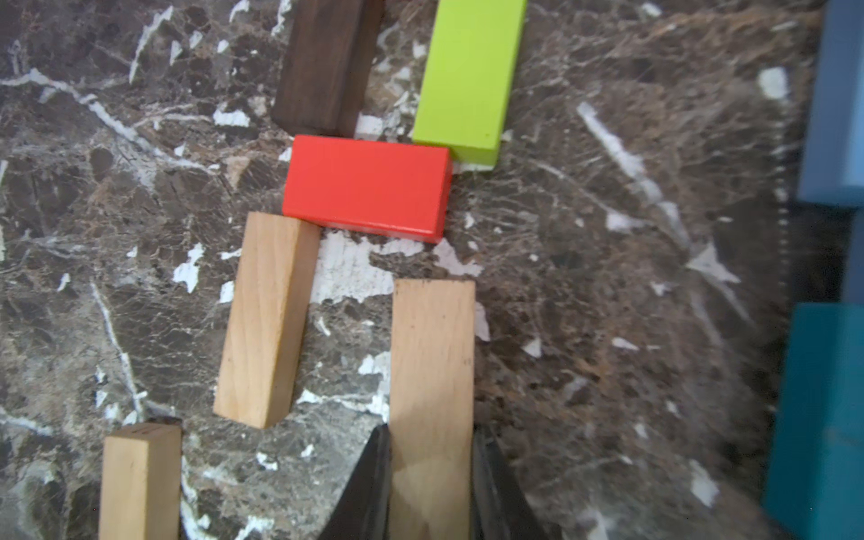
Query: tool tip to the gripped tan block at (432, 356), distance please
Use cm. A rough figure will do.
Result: 3
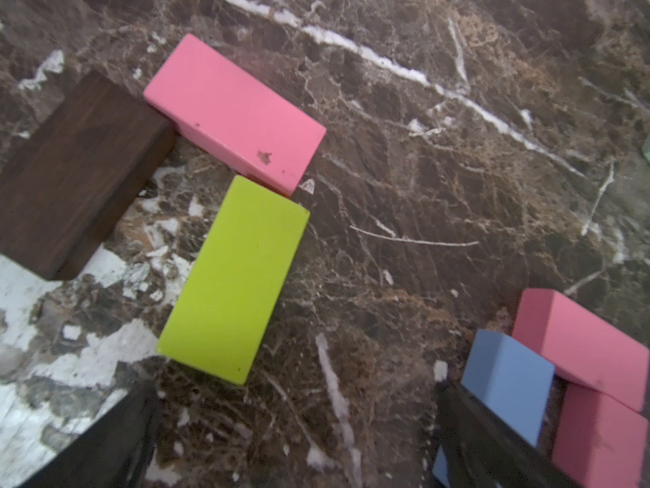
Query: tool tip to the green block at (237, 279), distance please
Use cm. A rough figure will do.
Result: 4
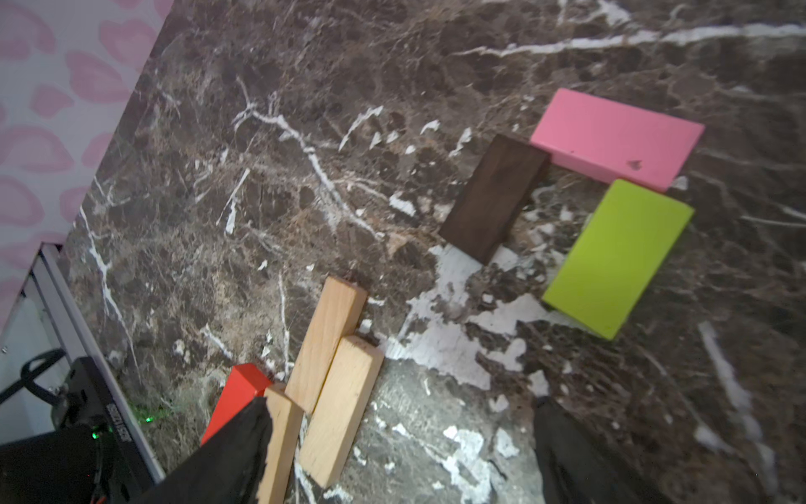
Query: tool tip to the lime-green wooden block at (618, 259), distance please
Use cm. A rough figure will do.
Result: 11
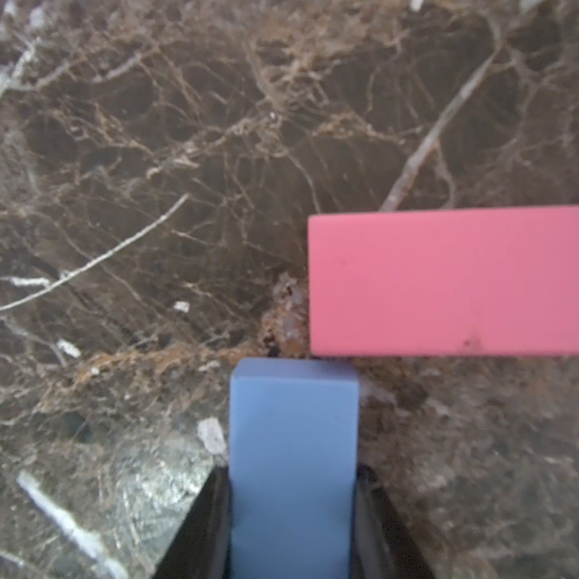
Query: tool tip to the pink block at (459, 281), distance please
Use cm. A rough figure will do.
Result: 6
